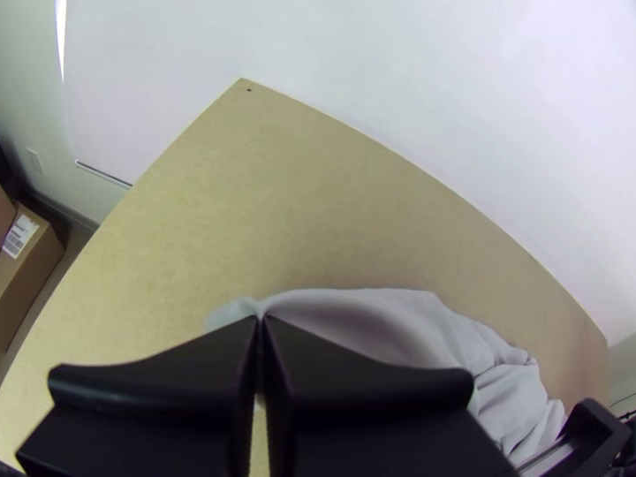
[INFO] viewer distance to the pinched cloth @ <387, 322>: 9.1 inches
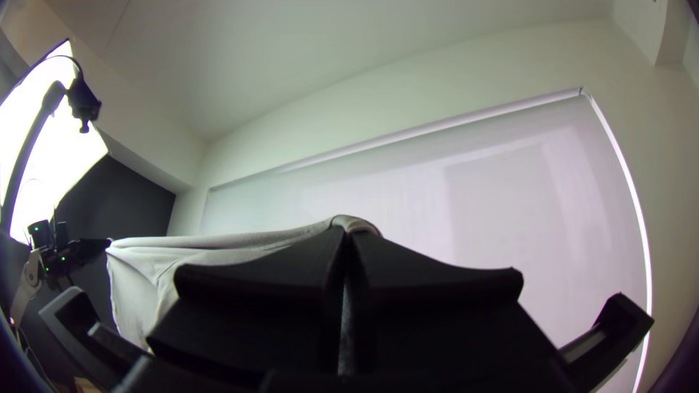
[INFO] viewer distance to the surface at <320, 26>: 33.7 inches
